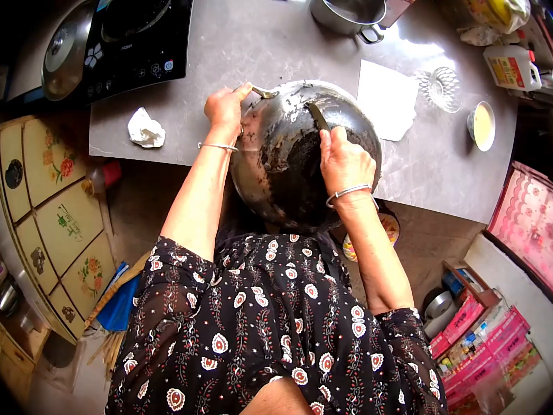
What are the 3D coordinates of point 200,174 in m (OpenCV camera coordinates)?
(-0.106, -0.045, 0.283)

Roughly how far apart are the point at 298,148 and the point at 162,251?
242 millimetres

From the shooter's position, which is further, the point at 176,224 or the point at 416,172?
the point at 416,172

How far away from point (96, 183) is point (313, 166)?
43.09 inches

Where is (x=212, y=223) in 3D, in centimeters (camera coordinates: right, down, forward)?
(-9.0, 2.2, 29.1)

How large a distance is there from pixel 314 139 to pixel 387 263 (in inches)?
8.51

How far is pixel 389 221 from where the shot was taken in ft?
2.803

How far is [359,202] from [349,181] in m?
0.032

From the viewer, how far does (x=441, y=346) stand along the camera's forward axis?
1342 mm

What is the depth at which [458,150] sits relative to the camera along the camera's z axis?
1.519 ft

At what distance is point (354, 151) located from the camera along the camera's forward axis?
263 millimetres

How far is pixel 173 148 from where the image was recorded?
0.415m

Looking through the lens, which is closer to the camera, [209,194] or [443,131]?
[209,194]

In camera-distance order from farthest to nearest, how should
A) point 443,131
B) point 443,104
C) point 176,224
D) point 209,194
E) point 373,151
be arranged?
1. point 443,131
2. point 443,104
3. point 373,151
4. point 209,194
5. point 176,224

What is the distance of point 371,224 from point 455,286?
2.470 metres

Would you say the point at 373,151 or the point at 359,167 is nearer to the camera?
the point at 359,167

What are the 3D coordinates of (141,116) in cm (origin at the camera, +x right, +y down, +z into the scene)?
(-29.1, -19.4, 36.2)

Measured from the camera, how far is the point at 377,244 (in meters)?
0.271

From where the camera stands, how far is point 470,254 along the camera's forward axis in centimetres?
174.9

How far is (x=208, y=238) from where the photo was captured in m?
0.281

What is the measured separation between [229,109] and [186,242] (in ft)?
0.700

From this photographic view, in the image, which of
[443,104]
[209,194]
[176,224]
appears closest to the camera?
[176,224]

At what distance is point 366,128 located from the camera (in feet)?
1.100
